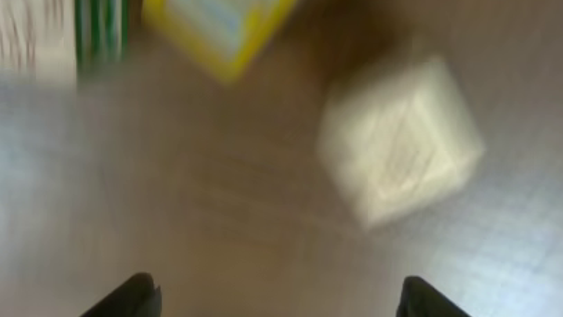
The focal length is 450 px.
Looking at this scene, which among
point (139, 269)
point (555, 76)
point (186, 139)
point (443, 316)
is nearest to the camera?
point (443, 316)

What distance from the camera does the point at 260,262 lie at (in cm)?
17.2

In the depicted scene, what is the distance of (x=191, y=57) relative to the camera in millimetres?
144

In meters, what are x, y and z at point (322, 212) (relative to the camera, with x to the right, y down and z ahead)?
(0.015, 0.019, 0.160)

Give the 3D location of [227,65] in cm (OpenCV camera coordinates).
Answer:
(-1.4, -2.4, 11.3)

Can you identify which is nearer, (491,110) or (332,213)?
(491,110)

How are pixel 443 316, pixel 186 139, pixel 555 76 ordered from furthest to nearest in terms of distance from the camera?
1. pixel 186 139
2. pixel 555 76
3. pixel 443 316

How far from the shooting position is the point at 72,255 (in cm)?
18.2

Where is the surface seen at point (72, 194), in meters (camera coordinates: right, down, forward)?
(-0.080, 0.014, 0.171)

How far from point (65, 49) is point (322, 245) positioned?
0.106m

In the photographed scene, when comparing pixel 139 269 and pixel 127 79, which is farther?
pixel 139 269

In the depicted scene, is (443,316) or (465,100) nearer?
(443,316)

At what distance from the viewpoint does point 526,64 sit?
0.434ft

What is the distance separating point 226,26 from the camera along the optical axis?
0.108 metres

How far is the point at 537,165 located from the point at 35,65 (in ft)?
0.503

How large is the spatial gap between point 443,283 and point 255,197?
0.245 feet

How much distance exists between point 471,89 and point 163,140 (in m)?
0.102

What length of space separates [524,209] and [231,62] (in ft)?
0.356

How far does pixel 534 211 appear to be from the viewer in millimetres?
150

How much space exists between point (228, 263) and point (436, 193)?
3.17 inches

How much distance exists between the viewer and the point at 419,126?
0.368 feet

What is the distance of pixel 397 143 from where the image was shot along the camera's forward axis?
0.375 feet

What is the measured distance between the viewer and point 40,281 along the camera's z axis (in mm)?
190
